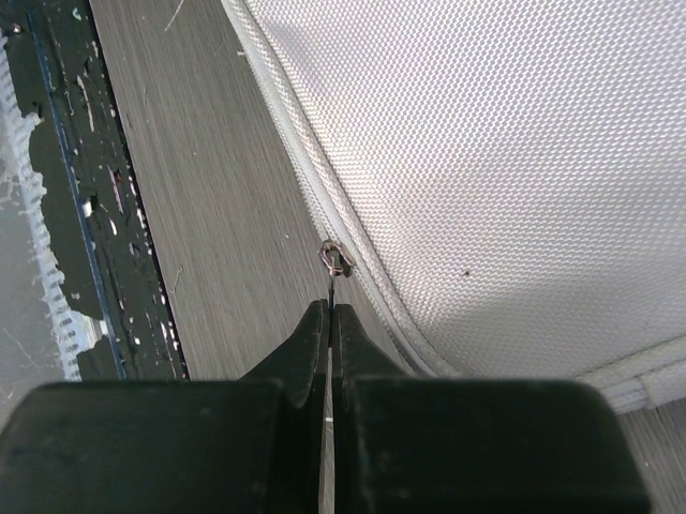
Operator: What is the depth separation between the surface at (x=316, y=258) and the surface at (x=35, y=238), the farther of the two (cm)? Digits only.
Robot: 11.0
Operator: How far into the scene is the surface at (x=632, y=469), counting from the camera (cm)? Digits only.
Robot: 3.1
Operator: Who's farther from the camera here, the surface at (x=150, y=287) or the surface at (x=580, y=356)?
Robot: surface at (x=150, y=287)
Operator: What depth would a depth sensor at the camera report for the surface at (x=625, y=307) (cm)? Digits only.
Robot: 10.9
Operator: Depth to the surface at (x=543, y=261), please. Use cm. Digits only.
Robot: 10.9
